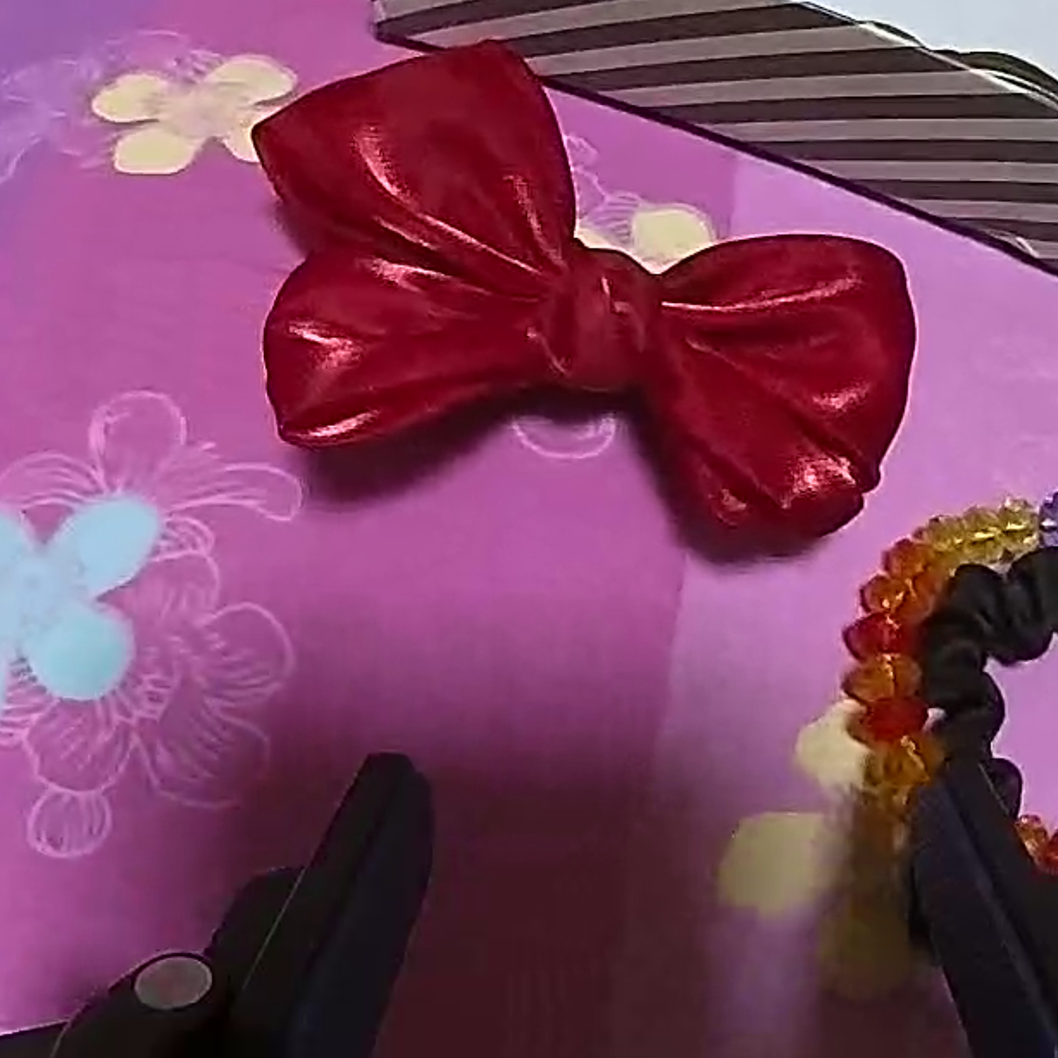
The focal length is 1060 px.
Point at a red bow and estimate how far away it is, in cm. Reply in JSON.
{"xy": [445, 286], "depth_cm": 14.5}
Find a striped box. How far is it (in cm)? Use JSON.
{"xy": [848, 99], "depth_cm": 17.6}
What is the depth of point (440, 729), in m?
0.134
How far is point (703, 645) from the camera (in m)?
0.147
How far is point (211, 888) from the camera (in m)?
0.119
